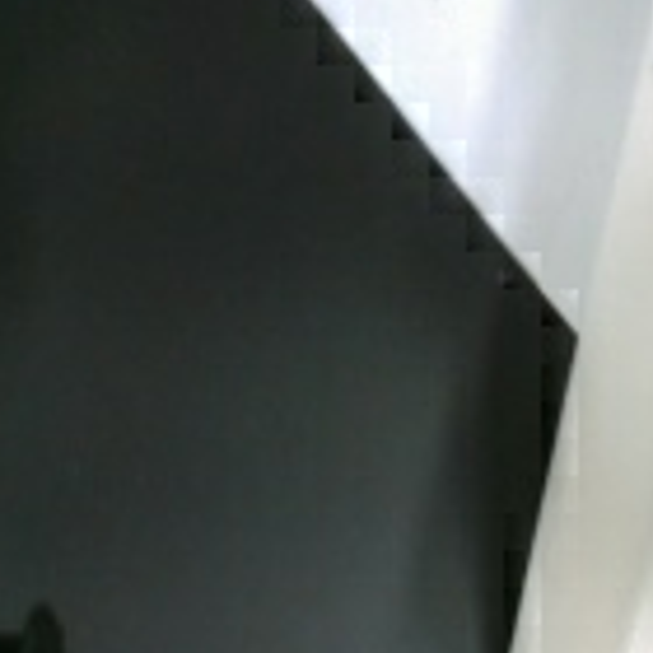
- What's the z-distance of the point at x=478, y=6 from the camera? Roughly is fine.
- Roughly 11 centimeters.
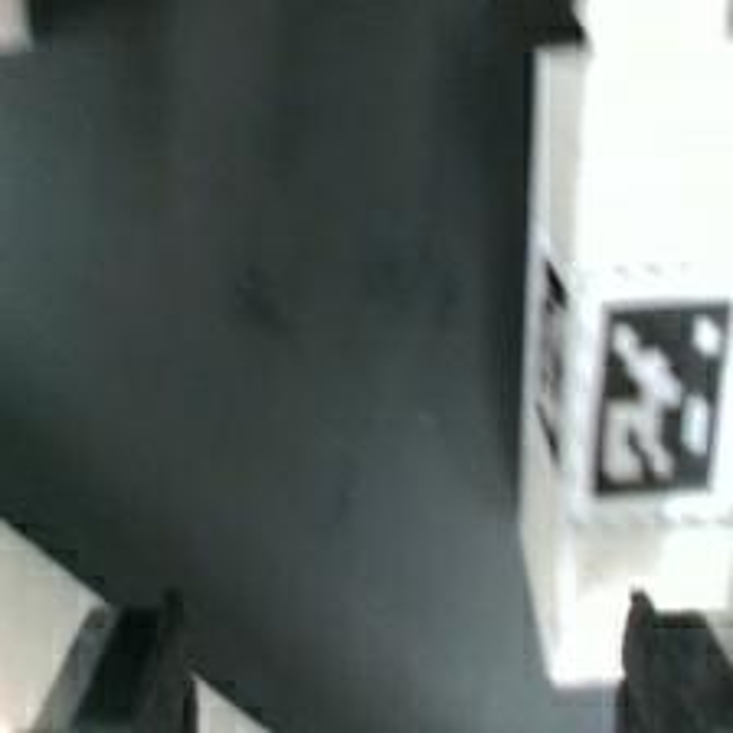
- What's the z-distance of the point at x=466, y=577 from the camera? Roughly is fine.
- Roughly 13 centimeters.
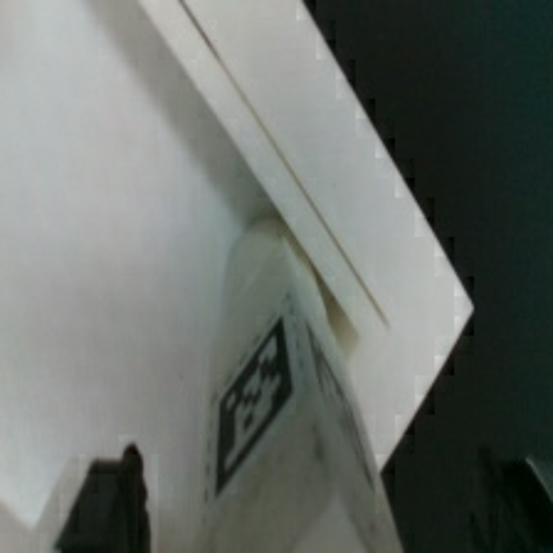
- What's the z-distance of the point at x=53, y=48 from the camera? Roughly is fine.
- Roughly 12 centimeters.
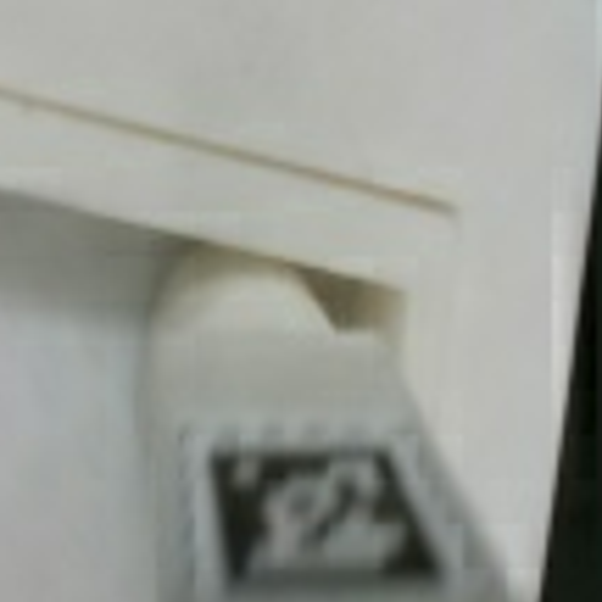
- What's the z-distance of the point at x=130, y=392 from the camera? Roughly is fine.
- Roughly 15 centimeters.
